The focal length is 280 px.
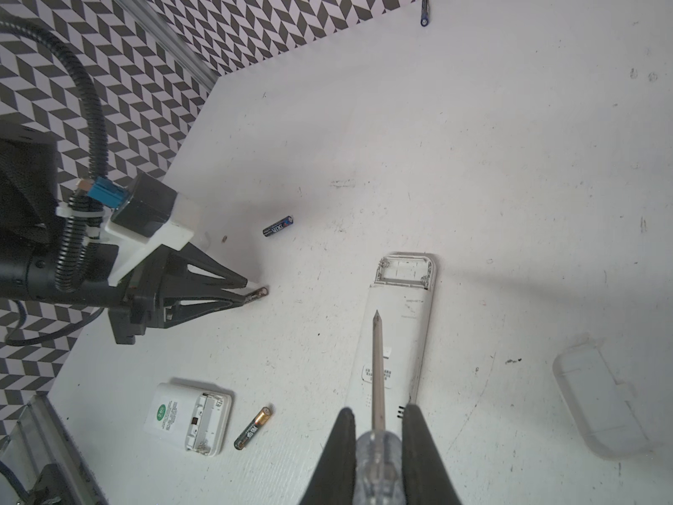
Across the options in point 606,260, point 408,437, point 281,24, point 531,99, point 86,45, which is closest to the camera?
point 408,437

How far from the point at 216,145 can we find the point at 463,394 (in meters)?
0.585

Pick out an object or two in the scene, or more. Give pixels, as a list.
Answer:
- screwdriver (377, 371)

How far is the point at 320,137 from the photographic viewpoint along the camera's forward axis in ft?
1.308

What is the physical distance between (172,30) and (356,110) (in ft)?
1.838

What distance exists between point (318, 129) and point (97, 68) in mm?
529

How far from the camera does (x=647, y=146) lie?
0.174m

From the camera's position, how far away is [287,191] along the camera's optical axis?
0.391 meters

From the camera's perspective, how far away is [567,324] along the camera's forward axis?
0.529ft

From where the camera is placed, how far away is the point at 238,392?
0.984ft

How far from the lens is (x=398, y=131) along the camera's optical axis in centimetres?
31.8

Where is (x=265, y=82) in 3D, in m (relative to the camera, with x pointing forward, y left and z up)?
(0.580, 0.130, 0.306)

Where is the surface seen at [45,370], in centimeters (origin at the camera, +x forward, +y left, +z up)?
(61.2, 55.7, -21.7)

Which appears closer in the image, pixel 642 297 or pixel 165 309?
pixel 642 297

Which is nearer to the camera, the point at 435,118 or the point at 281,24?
the point at 435,118

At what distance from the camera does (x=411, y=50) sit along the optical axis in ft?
1.201

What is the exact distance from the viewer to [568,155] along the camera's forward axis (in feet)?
0.662

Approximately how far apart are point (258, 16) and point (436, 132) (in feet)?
1.532
